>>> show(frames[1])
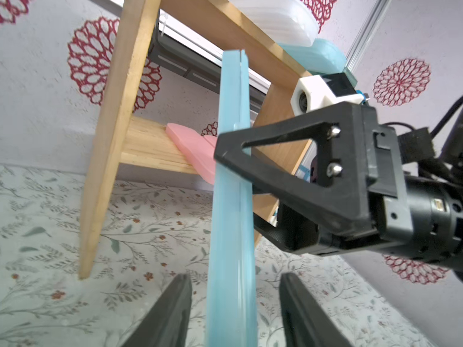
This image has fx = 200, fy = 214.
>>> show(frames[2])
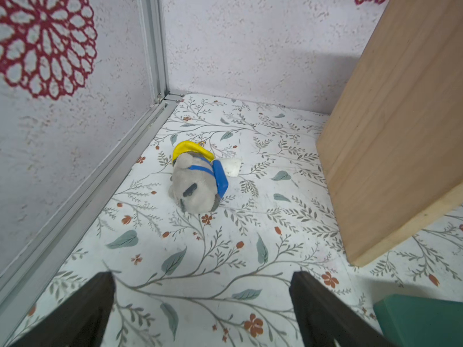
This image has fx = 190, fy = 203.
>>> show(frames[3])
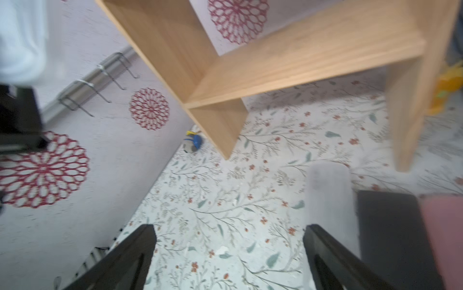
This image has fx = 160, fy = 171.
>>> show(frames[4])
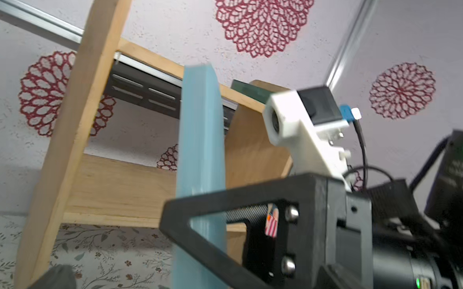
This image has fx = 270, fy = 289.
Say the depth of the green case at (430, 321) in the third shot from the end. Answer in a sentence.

I'd estimate 7.3 inches.

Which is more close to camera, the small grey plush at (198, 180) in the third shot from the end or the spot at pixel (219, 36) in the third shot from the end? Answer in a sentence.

It looks like the small grey plush at (198, 180) in the third shot from the end is nearer.

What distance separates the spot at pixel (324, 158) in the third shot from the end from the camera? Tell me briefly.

Somewhere near 12.8 inches.

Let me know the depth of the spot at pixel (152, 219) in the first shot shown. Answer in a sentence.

The camera is 19.6 inches from the spot at pixel (152, 219) in the first shot shown.

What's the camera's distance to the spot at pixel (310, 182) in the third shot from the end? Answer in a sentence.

It's about 11.5 inches away.

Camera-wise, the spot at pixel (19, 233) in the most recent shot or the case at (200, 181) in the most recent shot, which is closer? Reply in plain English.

The case at (200, 181) in the most recent shot, by the look of it.

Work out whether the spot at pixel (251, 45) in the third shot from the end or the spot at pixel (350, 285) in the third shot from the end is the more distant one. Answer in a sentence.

The spot at pixel (251, 45) in the third shot from the end is the farther one.

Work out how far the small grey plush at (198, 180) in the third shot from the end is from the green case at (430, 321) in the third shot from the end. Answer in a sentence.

That's roughly 9.2 inches.

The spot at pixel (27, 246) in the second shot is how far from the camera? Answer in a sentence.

It's about 8.2 inches away.

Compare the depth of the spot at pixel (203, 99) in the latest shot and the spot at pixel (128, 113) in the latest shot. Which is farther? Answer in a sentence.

The spot at pixel (128, 113) in the latest shot is the farther one.

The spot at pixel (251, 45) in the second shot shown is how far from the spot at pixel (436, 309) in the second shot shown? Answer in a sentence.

I'd say 17.3 inches.

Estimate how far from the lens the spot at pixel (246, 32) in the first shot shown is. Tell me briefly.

About 11.1 inches from the camera.

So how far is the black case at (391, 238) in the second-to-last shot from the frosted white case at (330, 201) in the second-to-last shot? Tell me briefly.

Somewhere around 3.5 inches.

